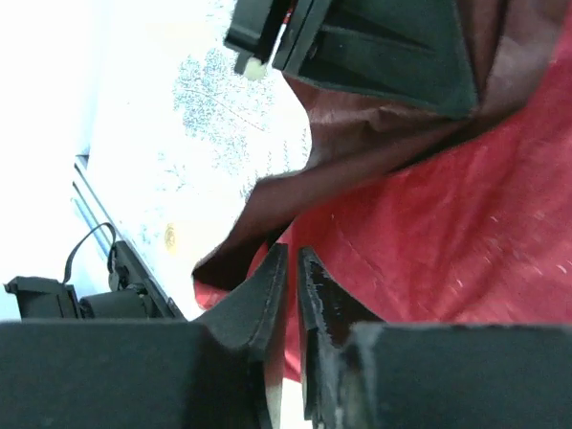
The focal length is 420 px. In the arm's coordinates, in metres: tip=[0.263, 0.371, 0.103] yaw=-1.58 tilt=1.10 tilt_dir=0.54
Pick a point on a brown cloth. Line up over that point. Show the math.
Brown cloth: at (373, 134)
Spot straight below the gripper: (409, 238)
Error right in the picture ≈ 0.004 m
Error up in the picture ≈ 0.047 m
Picture right, in the arm's axes = (cos(yaw), sin(yaw)) = (cos(-1.58), sin(-1.58)) = (-0.009, -1.000)
Picture up, in the arm's axes = (-sin(yaw), cos(yaw)) = (1.000, -0.009)
Move = error right × picture right + error up × picture up = 0.004 × (-0.009, -1.000) + 0.047 × (1.000, -0.009) = (0.047, -0.004) m
Target = tip + move = (0.263, 0.371) + (0.047, -0.004) = (0.310, 0.367) m
Distance to move = √(0.047² + (-0.004)²) = 0.047 m
Lined up before moving (within 0.02 m)? 0.047 ≥ 0.02, so no
